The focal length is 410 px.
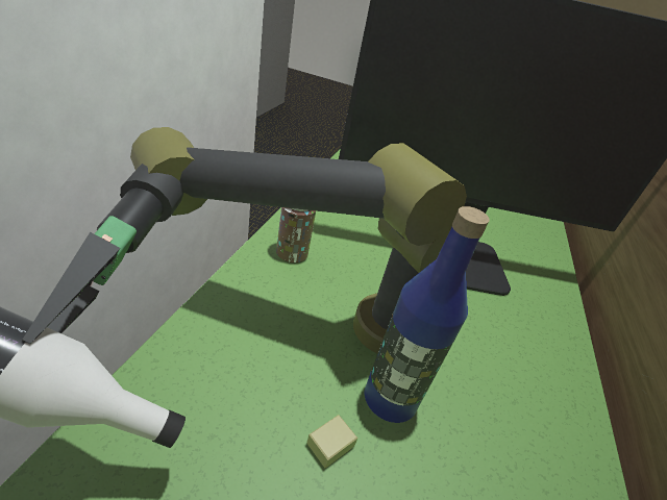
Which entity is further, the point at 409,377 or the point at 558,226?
the point at 558,226

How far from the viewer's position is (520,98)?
65.3cm

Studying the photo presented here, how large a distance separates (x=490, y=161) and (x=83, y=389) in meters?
0.671

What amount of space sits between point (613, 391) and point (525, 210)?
0.334 m

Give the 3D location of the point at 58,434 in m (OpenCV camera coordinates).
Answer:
(-0.303, 0.204, 0.451)

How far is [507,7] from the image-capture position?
22.93 inches

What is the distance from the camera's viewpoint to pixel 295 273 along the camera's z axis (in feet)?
2.419

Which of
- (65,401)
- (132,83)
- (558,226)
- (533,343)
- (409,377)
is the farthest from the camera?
(558,226)

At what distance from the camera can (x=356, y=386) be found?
569mm

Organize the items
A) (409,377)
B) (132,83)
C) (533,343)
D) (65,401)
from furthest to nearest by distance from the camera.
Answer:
1. (132,83)
2. (533,343)
3. (409,377)
4. (65,401)

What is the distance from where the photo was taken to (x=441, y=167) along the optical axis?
0.731m

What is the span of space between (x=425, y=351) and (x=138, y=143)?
455mm

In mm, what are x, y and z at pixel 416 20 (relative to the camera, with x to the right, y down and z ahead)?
(121, -337, 600)

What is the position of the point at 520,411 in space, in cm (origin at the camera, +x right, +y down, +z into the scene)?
(26.8, 23.2, 58.6)

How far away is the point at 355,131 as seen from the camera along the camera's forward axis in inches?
27.72

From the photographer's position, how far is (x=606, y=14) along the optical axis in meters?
0.579

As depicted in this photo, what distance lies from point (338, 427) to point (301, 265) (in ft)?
1.088

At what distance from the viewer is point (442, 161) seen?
0.725m

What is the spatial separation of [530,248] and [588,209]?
21.3cm

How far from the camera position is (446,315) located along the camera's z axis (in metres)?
0.424

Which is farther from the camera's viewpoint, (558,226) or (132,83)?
(558,226)

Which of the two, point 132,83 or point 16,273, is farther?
point 132,83

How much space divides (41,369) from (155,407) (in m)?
0.103
